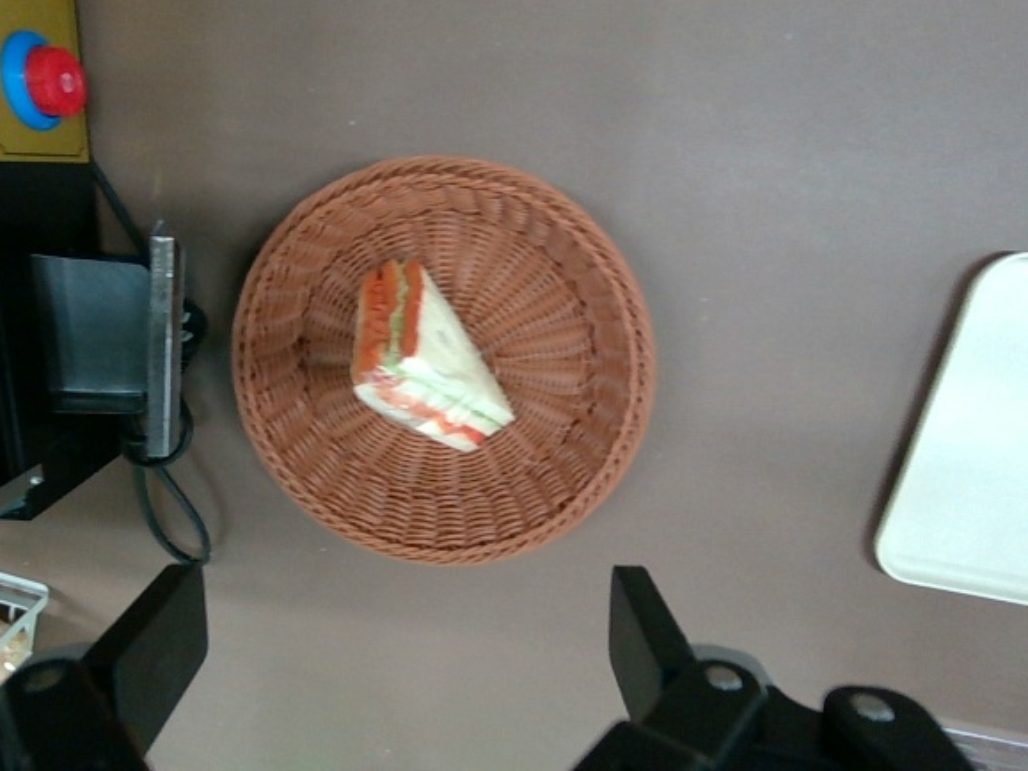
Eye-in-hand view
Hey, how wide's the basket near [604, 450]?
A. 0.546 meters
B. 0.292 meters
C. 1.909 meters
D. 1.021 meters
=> B
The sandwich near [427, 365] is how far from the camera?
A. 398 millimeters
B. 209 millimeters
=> A
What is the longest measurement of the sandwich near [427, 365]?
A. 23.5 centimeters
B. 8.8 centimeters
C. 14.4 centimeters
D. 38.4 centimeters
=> C
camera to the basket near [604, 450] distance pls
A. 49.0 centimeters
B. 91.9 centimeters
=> A
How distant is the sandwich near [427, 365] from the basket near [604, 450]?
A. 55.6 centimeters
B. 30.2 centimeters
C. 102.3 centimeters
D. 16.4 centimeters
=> D
